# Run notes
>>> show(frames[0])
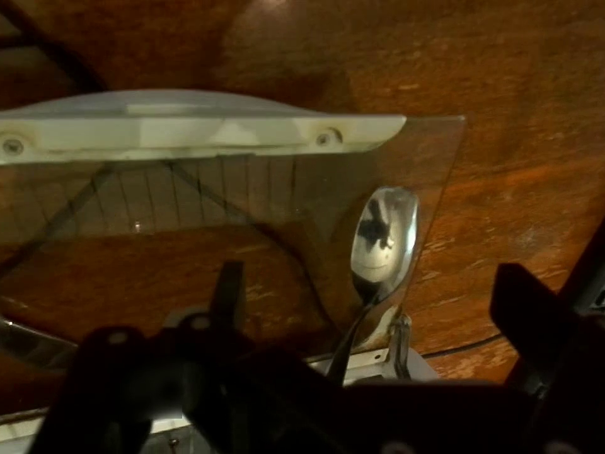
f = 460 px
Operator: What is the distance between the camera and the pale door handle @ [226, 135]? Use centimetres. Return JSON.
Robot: {"answer_cm": 18.1}
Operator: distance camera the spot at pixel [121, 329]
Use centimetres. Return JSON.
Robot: {"answer_cm": 10.7}
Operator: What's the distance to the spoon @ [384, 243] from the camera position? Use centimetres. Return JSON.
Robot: {"answer_cm": 23.1}
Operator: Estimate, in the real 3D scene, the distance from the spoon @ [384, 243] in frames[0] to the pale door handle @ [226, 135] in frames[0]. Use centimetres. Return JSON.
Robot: {"answer_cm": 9.7}
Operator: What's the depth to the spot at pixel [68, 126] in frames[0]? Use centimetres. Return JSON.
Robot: {"answer_cm": 15.7}
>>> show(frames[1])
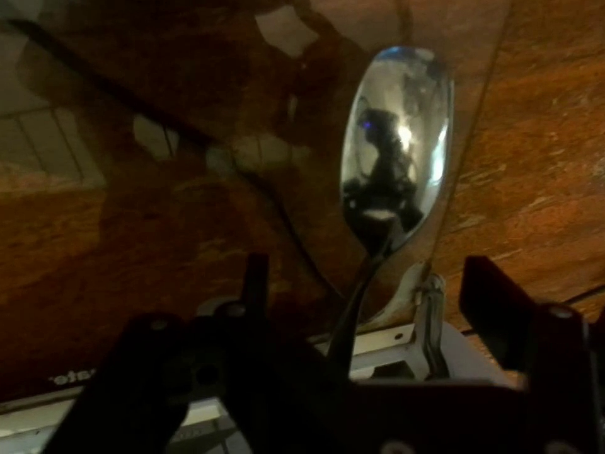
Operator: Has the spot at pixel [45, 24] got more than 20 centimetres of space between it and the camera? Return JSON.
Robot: {"answer": false}
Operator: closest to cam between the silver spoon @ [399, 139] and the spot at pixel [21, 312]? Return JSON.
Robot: {"answer": "silver spoon @ [399, 139]"}
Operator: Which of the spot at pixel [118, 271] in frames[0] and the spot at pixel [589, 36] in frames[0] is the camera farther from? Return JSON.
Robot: {"answer": "spot at pixel [589, 36] in frames[0]"}
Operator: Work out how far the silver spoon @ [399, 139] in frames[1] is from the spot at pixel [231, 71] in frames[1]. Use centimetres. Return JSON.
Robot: {"answer_cm": 6.3}
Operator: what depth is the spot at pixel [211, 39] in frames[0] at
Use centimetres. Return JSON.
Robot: {"answer_cm": 20.3}
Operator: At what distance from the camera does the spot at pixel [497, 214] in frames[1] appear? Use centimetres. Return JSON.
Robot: {"answer_cm": 24.8}
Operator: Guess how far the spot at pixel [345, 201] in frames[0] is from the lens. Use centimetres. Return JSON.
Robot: {"answer_cm": 27.0}
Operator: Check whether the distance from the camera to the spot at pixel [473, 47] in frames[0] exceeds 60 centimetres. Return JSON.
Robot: {"answer": false}
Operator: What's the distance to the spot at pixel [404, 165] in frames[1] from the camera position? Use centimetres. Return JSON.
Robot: {"answer_cm": 14.3}
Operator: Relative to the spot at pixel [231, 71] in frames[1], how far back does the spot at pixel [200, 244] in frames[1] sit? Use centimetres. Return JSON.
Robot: {"answer_cm": 3.3}
